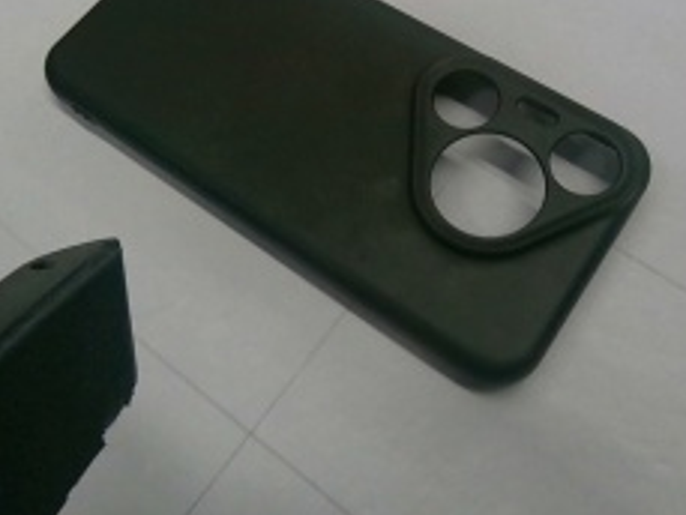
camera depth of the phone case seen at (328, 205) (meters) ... 0.169
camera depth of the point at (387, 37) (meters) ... 0.183
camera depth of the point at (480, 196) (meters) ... 0.175
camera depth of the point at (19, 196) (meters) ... 0.193
